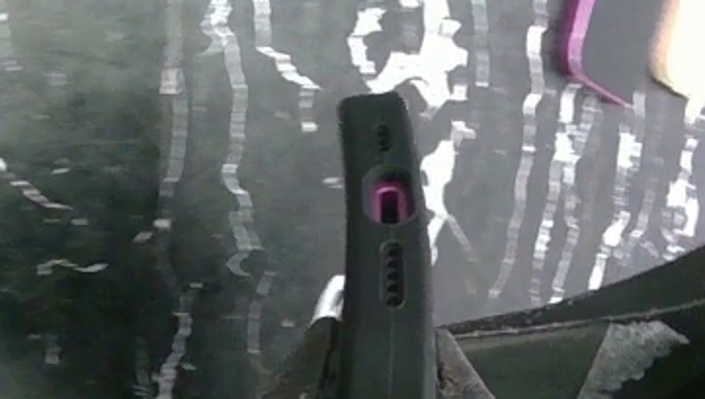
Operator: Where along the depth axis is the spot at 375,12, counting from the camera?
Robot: 8.8 in
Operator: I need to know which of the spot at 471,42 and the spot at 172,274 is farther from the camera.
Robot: The spot at 471,42
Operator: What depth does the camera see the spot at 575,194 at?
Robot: 13.5 in
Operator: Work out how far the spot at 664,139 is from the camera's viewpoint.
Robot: 16.4 in
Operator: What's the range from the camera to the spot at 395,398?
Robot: 4.1 in
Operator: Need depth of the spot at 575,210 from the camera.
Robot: 13.6 in
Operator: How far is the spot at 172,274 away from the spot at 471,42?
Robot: 4.9 in
